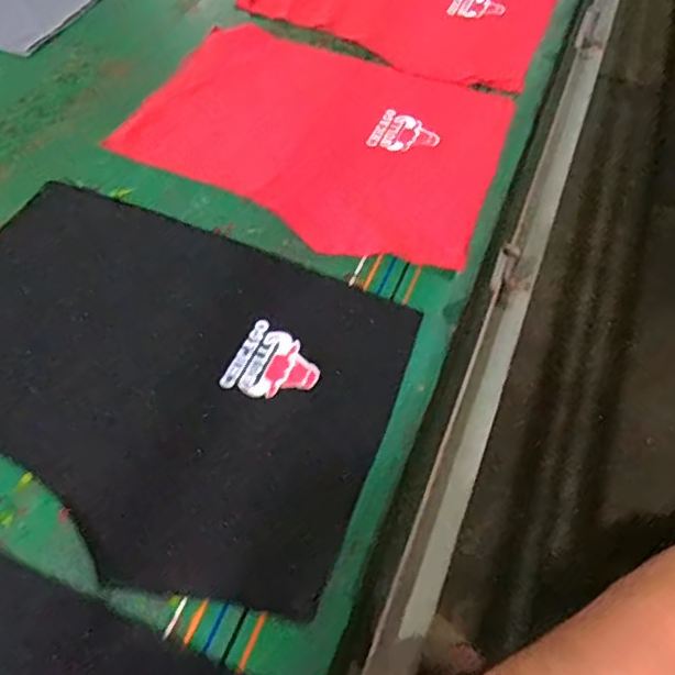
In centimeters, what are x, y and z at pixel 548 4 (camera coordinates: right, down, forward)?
(35.7, -56.4, 107.7)

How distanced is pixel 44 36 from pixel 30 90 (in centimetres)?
12.5

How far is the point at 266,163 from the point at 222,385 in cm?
32.7

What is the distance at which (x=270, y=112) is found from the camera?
862 millimetres

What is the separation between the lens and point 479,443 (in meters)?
0.599

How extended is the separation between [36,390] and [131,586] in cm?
22.1

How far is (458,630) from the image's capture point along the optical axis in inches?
19.69

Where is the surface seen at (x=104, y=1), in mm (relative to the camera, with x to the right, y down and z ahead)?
(-371, -536, 1013)

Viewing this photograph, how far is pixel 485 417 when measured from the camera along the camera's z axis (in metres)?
0.618

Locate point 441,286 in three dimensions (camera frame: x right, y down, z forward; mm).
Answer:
(114, -56, 696)

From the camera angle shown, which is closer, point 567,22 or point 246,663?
point 246,663

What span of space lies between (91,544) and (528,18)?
105.6 cm

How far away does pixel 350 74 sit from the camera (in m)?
0.915

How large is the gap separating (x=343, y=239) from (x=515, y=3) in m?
0.670

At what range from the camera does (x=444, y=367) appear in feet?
2.106

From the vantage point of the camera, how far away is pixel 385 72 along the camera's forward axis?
0.911 m

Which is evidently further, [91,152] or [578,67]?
[578,67]

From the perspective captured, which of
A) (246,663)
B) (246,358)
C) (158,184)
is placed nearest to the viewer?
(246,663)

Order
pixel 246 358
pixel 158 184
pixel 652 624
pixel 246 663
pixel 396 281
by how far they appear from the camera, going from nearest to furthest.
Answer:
pixel 652 624 < pixel 246 663 < pixel 246 358 < pixel 396 281 < pixel 158 184

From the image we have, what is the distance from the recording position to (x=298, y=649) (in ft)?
1.617

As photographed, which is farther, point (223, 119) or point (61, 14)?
point (61, 14)

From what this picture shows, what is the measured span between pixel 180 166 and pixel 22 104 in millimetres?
250

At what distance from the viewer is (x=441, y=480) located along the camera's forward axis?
1.865 ft
